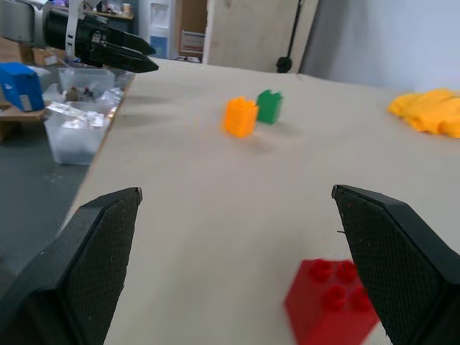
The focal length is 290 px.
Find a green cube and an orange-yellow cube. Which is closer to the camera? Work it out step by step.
Green cube: pixel (269, 102), depth ≈ 41.1 cm
Orange-yellow cube: pixel (240, 118), depth ≈ 34.8 cm
Depths: 34.8 < 41.1
Answer: orange-yellow cube
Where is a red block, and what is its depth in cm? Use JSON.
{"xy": [331, 312], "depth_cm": 12.2}
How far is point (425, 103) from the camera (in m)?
0.532
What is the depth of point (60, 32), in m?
0.339
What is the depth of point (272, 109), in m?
0.411
